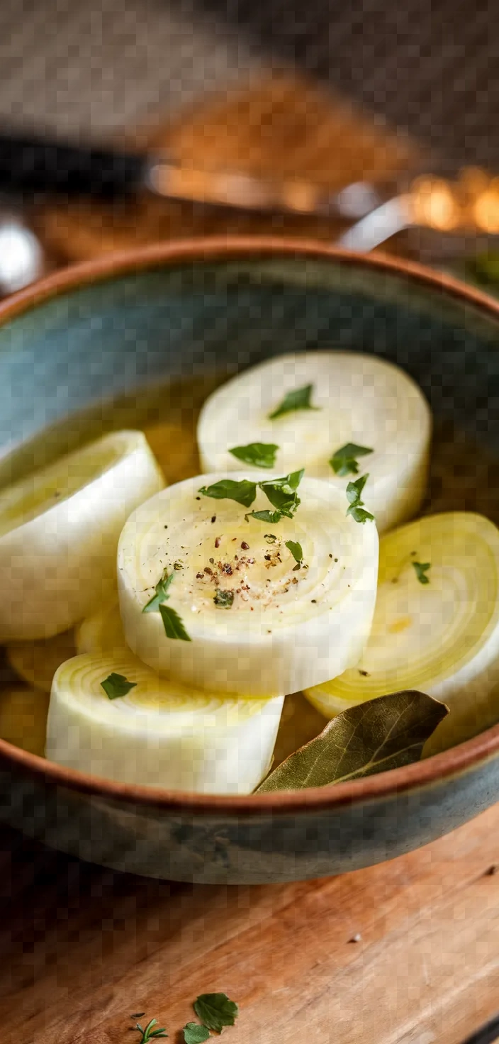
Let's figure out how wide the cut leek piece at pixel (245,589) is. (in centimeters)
4.0
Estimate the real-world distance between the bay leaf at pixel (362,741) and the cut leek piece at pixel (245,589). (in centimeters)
3.0
